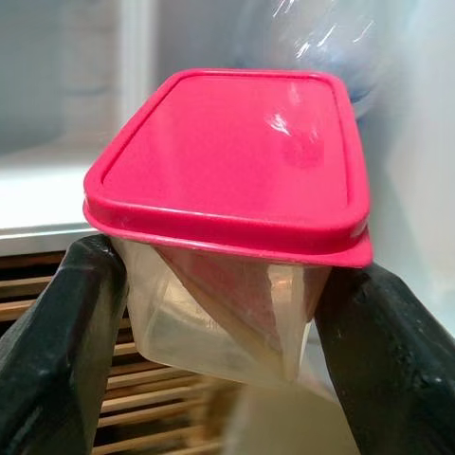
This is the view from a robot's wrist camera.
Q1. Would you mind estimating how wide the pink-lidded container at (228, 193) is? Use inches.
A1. About 2.1 in.

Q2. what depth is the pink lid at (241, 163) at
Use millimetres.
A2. About 91 mm.

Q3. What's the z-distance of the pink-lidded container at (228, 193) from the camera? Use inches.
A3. About 3.2 in.

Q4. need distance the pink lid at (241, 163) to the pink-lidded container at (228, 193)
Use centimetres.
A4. About 1.5 cm.

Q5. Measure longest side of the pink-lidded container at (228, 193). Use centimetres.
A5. About 10.1 cm.

